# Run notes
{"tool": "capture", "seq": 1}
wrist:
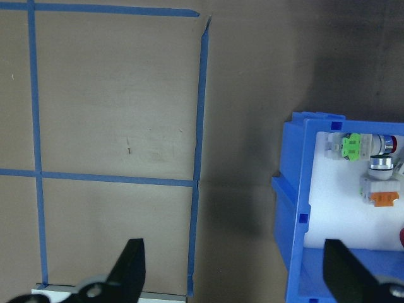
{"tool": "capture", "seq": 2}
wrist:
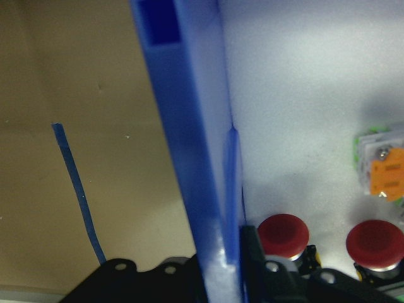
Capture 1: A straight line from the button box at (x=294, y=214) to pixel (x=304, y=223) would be 15 millimeters long.
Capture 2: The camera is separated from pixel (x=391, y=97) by 199 millimeters.
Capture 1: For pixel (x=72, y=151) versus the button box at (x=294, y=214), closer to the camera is the button box at (x=294, y=214).
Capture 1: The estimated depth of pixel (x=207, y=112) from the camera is 420 millimeters.
